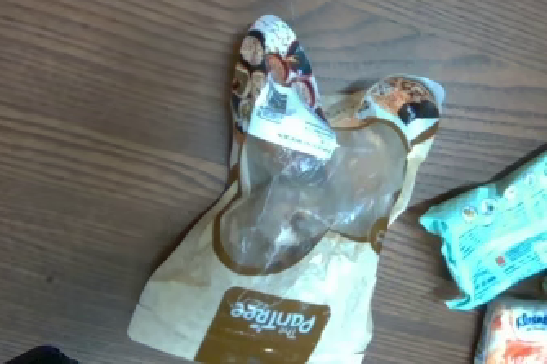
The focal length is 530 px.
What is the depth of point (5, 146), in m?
0.318
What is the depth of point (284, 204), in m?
0.311
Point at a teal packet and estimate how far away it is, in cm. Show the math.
Pixel: (508, 226)
Edge pixels: (486, 185), (533, 275)
Size in the image = √((533 − 486)² + (275 − 185)²) = 102 px
True size ≈ 6.9 cm
Depth = focal length × true size / size in the image = 530 × 6.9 / 102 = 35.9 cm
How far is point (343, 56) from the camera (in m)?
0.350
